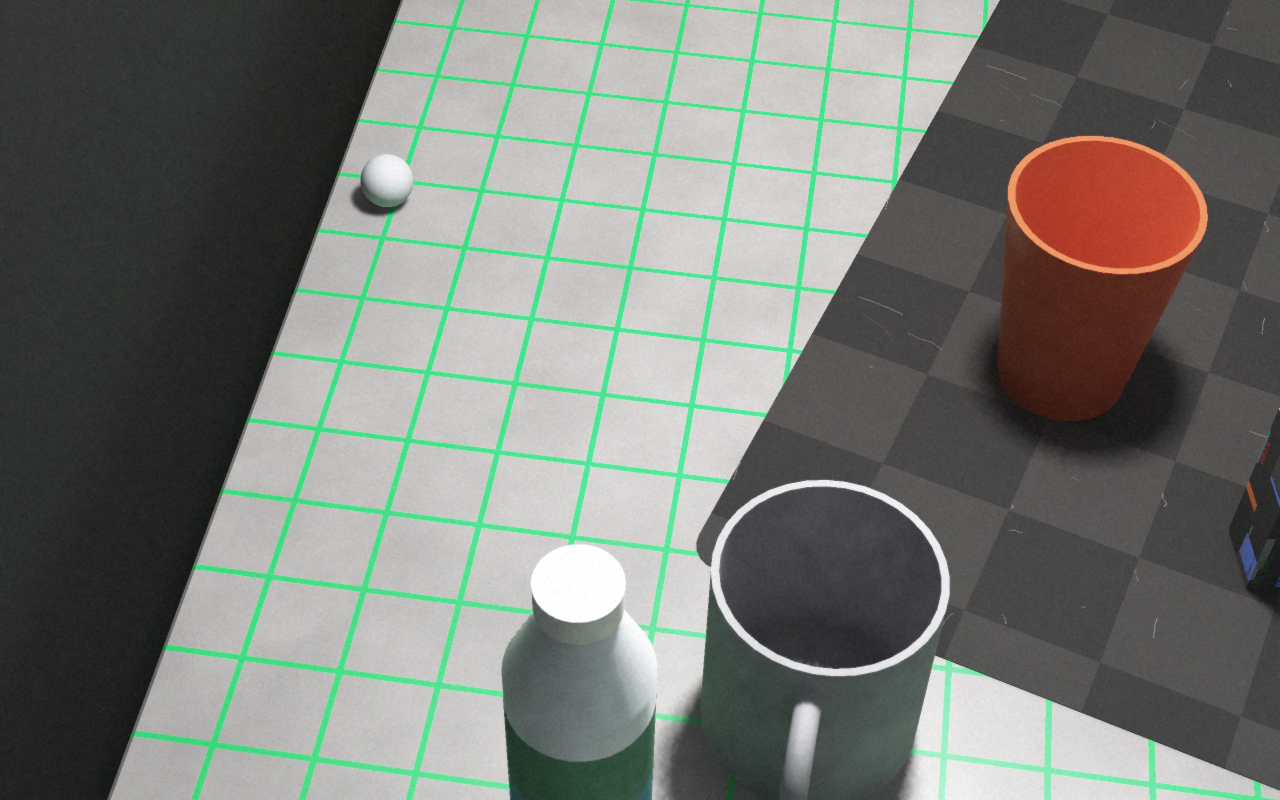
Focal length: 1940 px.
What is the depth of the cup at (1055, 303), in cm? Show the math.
Physical size ≈ 12.6 cm
Endpoints: (1009, 394), (1139, 144)
Size in pixels = √((1139 - 1009)² + (394 - 144)²) = 282 px
Depth = focal length · physical size / size in pixels = 1940 · 12.6 / 282 = 86.7 cm
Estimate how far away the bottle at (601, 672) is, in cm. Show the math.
Physical size ≈ 5.2 cm
Endpoints: (501, 672), (656, 672)
Size in pixels = 656 - 501 = 155 px
Depth = focal length · physical size / size in pixels = 1940 · 5.2 / 155 = 65.1 cm
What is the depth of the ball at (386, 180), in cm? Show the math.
Physical size ≈ 2.5 cm
Endpoints: (386, 154), (386, 206)
Size in pixels = 206 - 154 = 52 px
Depth = focal length · physical size / size in pixels = 1940 · 2.5 / 52 = 93.3 cm
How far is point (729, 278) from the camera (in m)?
0.938
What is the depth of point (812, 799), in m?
0.748
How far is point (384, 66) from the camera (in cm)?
103.5
